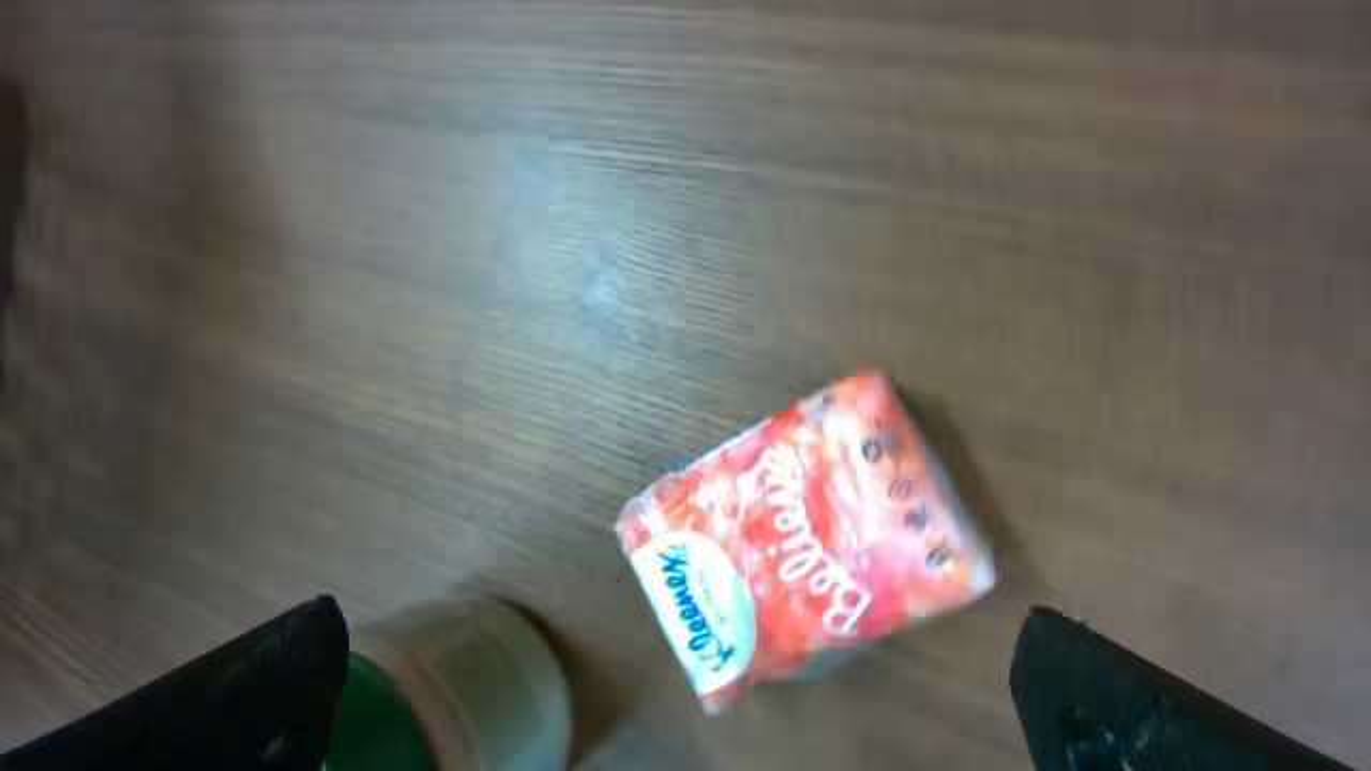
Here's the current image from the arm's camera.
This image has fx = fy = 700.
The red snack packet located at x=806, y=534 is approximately seventy-three millimetres in width.
